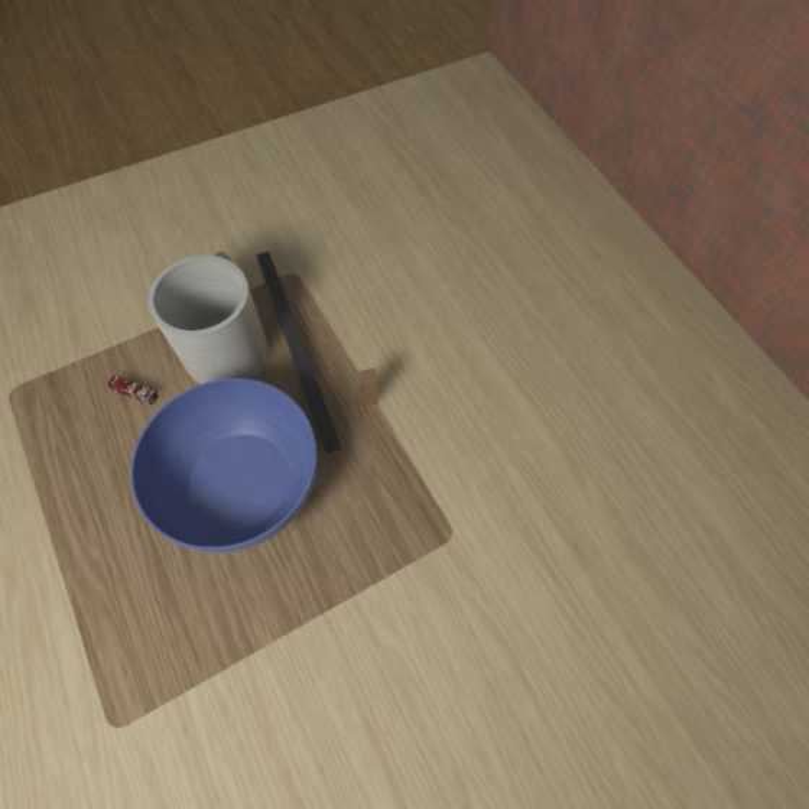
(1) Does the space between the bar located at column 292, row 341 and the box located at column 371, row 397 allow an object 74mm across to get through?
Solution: no
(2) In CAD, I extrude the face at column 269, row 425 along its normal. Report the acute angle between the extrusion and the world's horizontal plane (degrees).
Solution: 45
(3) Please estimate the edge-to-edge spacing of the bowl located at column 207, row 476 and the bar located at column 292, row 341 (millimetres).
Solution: 19
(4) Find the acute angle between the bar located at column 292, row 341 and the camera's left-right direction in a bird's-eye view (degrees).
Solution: 69
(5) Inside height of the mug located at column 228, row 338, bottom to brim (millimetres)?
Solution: 106
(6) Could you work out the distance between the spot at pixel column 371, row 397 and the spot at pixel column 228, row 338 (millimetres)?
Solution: 156
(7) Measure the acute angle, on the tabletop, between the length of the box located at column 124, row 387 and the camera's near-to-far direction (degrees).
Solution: 72
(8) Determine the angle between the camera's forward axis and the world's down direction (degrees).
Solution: 27
